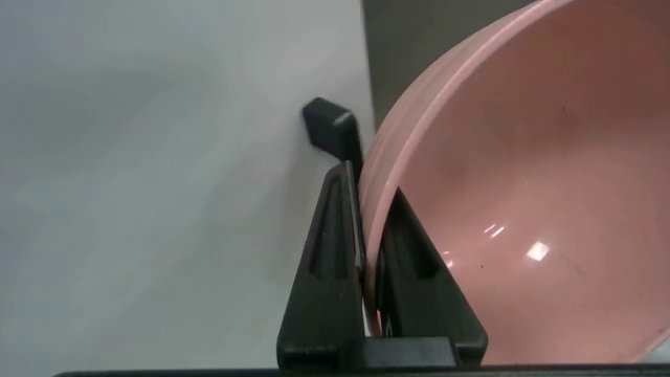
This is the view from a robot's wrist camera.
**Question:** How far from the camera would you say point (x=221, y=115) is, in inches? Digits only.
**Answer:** 4.8

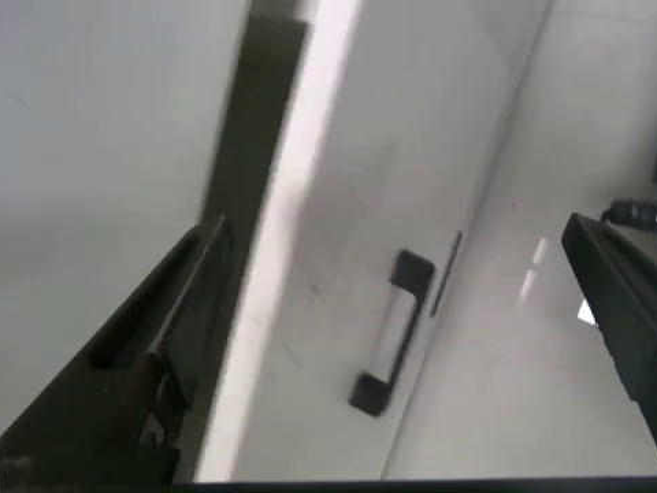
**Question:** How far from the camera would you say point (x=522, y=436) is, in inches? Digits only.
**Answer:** 25.4

